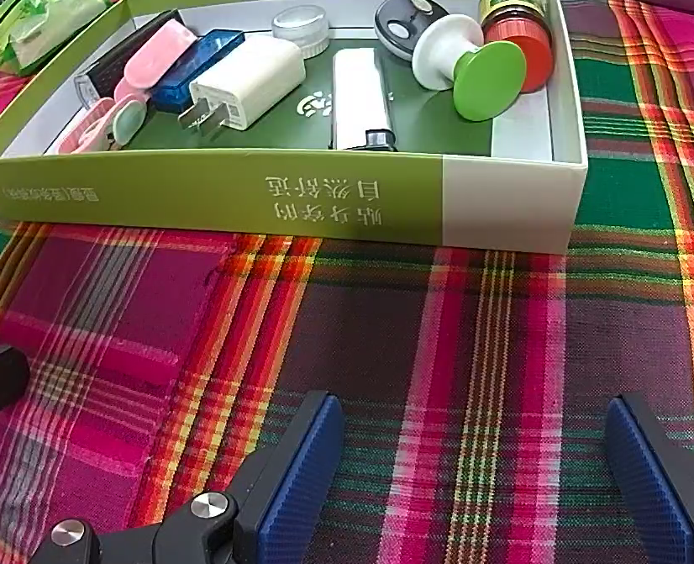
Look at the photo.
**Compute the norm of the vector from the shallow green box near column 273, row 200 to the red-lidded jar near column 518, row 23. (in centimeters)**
11.9 cm

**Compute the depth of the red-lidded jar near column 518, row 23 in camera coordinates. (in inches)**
7.0 in

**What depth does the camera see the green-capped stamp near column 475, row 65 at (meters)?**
0.165 m

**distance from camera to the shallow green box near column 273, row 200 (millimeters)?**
151 mm

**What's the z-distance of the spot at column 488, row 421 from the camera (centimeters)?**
12.0 cm

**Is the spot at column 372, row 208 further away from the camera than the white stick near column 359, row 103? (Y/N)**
N

